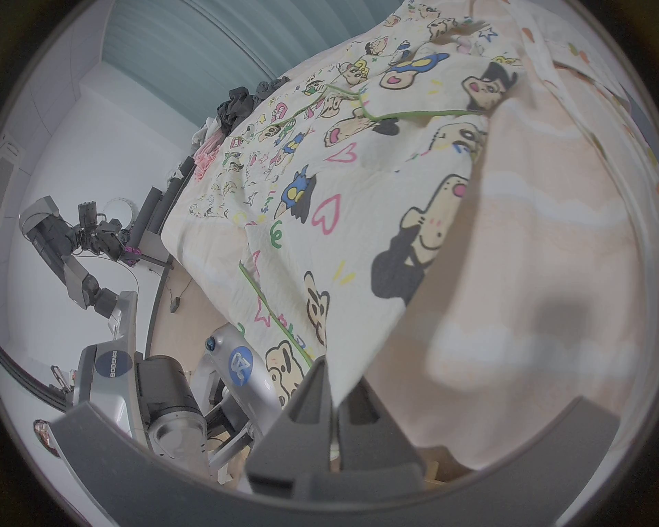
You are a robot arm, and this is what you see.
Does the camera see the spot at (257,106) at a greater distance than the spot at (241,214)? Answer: Yes.
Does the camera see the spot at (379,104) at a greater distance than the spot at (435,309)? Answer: Yes.
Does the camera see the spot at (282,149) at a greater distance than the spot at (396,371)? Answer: Yes.
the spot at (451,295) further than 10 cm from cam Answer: No.
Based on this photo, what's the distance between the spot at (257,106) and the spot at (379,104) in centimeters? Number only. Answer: 86
